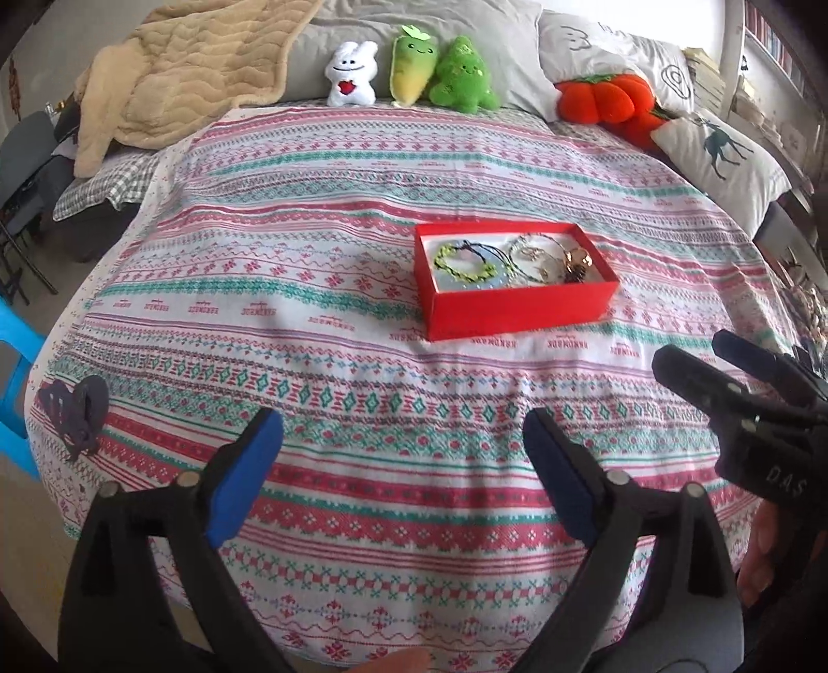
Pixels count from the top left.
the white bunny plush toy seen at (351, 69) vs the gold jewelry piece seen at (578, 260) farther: the white bunny plush toy
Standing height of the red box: 0.04 metres
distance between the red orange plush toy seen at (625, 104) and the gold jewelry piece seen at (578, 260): 0.72 metres
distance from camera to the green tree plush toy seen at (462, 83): 0.54 metres
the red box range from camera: 0.24 metres
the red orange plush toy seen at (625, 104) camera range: 0.52 metres
